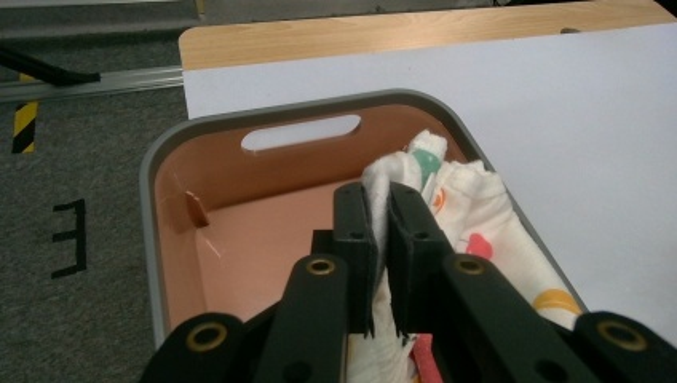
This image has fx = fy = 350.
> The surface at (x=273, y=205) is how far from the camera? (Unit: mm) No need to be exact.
Roughly 272 mm.
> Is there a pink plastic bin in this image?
yes
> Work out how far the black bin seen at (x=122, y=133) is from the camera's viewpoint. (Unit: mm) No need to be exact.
No black bin in view, so I can't say.
